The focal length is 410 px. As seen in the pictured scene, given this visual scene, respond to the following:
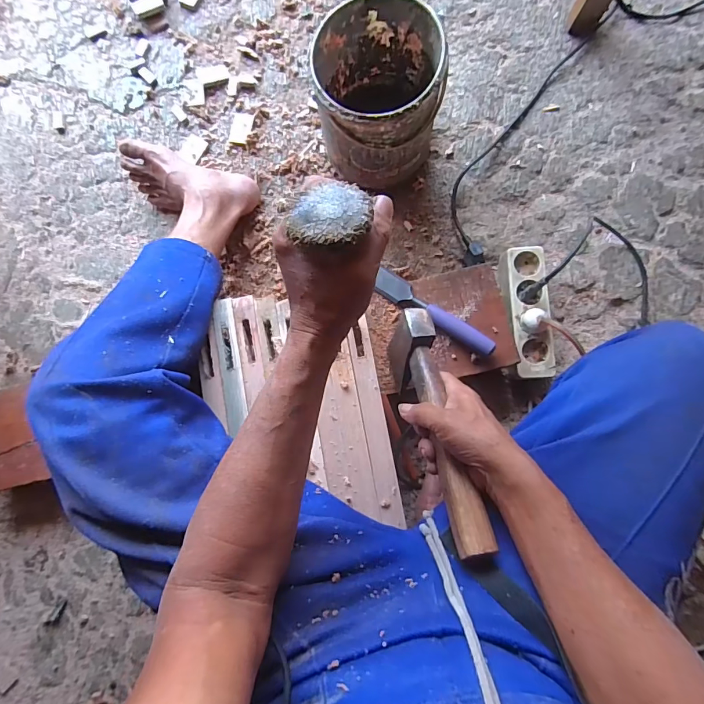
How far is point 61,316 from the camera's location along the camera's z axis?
2.254ft

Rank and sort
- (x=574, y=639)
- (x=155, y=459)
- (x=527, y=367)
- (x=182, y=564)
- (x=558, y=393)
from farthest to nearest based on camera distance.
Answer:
1. (x=527, y=367)
2. (x=558, y=393)
3. (x=155, y=459)
4. (x=574, y=639)
5. (x=182, y=564)

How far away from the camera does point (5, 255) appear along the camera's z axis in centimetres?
69.3

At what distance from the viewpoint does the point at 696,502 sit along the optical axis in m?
0.38

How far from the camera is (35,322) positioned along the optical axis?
0.69 metres

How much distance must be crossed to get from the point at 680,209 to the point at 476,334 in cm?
40.7

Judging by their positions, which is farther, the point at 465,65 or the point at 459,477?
the point at 465,65

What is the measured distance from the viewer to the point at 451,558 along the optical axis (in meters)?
0.40

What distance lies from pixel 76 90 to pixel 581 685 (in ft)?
3.58

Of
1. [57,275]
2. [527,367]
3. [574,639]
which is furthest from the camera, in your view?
[57,275]

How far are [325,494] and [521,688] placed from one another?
0.761 ft

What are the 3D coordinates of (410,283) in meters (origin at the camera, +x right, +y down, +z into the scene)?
(0.084, -0.102, 0.612)

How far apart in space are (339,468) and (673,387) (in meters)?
0.35

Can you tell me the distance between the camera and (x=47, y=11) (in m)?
0.74

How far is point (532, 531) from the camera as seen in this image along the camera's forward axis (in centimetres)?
36.8

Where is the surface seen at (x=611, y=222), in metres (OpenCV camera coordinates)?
(0.411, -0.207, 0.676)

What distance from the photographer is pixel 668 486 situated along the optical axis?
1.222 feet

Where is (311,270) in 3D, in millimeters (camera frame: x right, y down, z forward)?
(-29, -58, 289)

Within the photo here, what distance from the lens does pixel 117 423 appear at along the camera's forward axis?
38.1cm

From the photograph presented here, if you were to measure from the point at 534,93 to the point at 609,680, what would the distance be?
780 mm

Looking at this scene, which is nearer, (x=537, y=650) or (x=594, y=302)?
(x=537, y=650)

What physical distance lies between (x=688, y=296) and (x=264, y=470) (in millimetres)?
701
